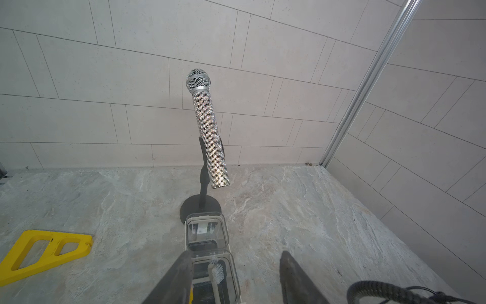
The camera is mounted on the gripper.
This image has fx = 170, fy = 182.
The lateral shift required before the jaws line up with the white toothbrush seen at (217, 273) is 2.1 cm to the left.
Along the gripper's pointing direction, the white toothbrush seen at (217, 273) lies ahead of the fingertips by 5.5 cm.
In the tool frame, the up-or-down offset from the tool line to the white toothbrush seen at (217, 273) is 10.6 cm down.
